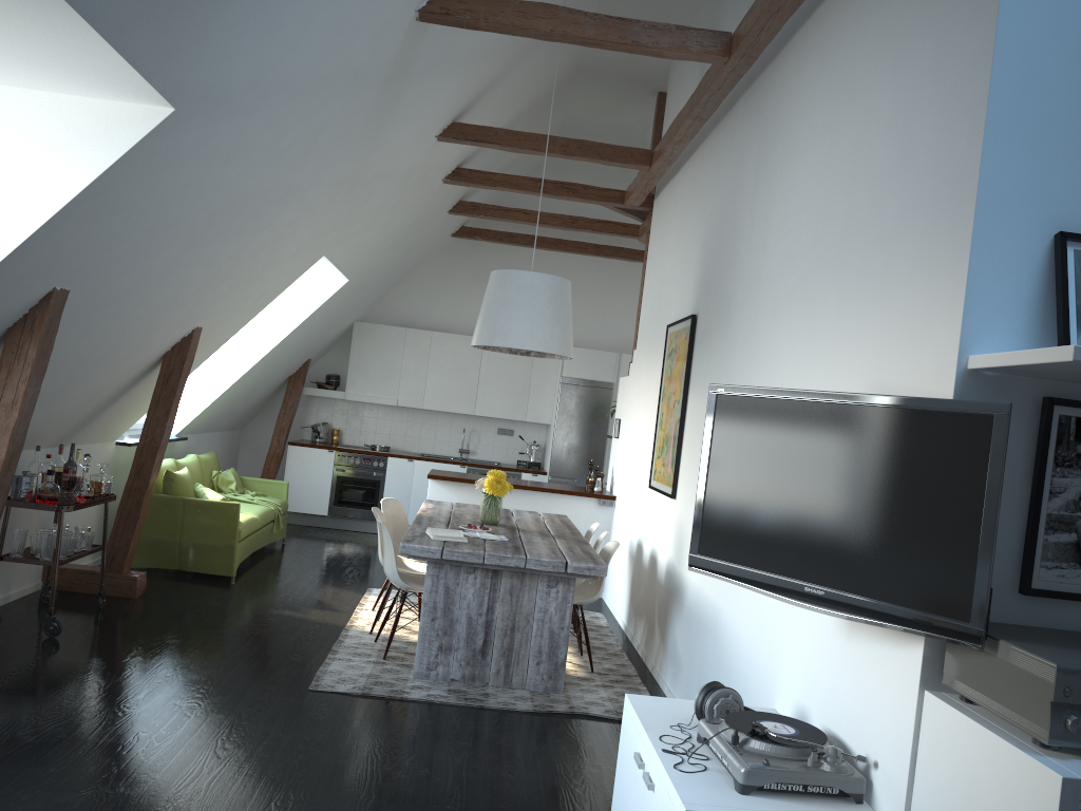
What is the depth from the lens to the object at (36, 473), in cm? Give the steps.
Edges: (39, 444), (35, 502)
Real size parallel to the image plane ≈ 32.9 cm
Apparent size = √((39 − 35)² + (502 − 444)²) = 58 px
Focal length ≈ 940 px
Distance = focal length × real size / apparent size = 940 × 32.9 / 58 = 533.2 cm
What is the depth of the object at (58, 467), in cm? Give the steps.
Edges: (60, 444), (60, 486)
Real size parallel to the image plane ≈ 26.0 cm
Apparent size = 486 − 444 = 42 px
Distance = focal length × real size / apparent size = 940 × 26.0 / 42 = 581.9 cm
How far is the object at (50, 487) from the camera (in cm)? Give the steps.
Edges: (52, 466), (43, 503)
Real size parallel to the image plane ≈ 21.3 cm
Apparent size = √((52 − 43)² + (503 − 466)²) = 38 px
Distance = focal length × real size / apparent size = 940 × 21.3 / 38 = 526.9 cm
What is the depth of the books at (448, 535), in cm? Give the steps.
Edges: (425, 533), (466, 537)
Real size parallel to the image plane ≈ 23.2 cm
Apparent size = √((466 − 425)² + (537 − 533)²) = 41 px
Distance = focal length × real size / apparent size = 940 × 23.2 / 41 = 531.9 cm
